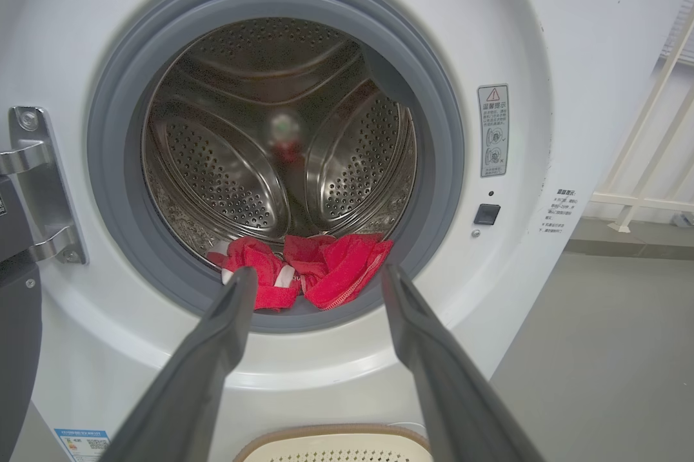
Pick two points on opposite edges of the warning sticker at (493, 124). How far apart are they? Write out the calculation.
Actual span ≈ 8.1 cm
Opposite edges: (492, 86), (496, 175)
Span in pixels = √((496 − 492)² + (175 − 86)²) = 89 px
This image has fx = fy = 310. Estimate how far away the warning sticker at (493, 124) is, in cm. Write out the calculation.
Depth = focal length × actual span ÷ span in pixels = 310 × 8.1 ÷ 89 = 28.2 cm
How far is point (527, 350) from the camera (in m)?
0.827
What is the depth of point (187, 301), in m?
0.336
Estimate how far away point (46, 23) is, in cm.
20.4
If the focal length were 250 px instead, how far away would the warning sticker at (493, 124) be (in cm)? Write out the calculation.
Depth = focal length × actual span ÷ span in pixels = 250 × 8.1 ÷ 89 = 22.8 cm
